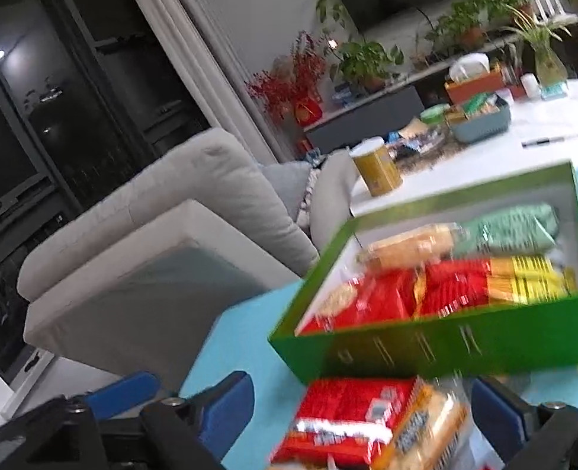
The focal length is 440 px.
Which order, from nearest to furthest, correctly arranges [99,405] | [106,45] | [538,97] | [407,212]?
[99,405] < [407,212] < [538,97] < [106,45]

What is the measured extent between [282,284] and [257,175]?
0.617 feet

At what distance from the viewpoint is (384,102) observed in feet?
7.625

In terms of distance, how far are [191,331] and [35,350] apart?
2.440ft

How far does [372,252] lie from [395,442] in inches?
7.38

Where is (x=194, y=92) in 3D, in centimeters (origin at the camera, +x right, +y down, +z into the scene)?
(-54.6, -79.5, 235.2)

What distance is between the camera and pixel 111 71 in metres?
2.002

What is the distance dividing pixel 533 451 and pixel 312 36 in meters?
2.649

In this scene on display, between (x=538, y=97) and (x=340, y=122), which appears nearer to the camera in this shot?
(x=538, y=97)

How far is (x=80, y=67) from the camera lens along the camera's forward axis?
1.832 m

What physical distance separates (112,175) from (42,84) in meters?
0.535

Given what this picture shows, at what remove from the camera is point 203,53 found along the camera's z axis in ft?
7.609

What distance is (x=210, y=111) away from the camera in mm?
2399

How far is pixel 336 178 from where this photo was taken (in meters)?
1.059

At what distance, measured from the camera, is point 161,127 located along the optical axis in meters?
2.222

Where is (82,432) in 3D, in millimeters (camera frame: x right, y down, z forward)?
(-43, 38, 75)

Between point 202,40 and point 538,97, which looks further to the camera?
point 202,40

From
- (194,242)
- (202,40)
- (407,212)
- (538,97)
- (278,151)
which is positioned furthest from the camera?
(278,151)

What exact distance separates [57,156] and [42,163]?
0.147 m

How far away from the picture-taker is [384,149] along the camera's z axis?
97.8 centimetres

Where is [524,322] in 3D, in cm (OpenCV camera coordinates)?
(15.2, 5.5, 25.2)

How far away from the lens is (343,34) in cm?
237.4

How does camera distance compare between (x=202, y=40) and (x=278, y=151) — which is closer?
(x=202, y=40)
